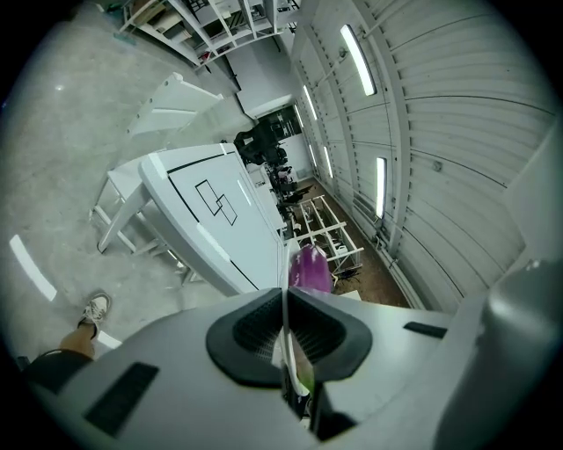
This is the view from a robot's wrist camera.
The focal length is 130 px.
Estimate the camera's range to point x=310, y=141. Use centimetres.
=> Close to 440.4 centimetres.
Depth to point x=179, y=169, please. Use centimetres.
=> The depth is 24.4 centimetres.
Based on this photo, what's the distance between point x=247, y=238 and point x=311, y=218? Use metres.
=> They're about 4.038 metres apart.
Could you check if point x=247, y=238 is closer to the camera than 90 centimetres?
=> Yes
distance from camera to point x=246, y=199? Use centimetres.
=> Looks like 59.8 centimetres.
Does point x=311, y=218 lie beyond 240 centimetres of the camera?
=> Yes
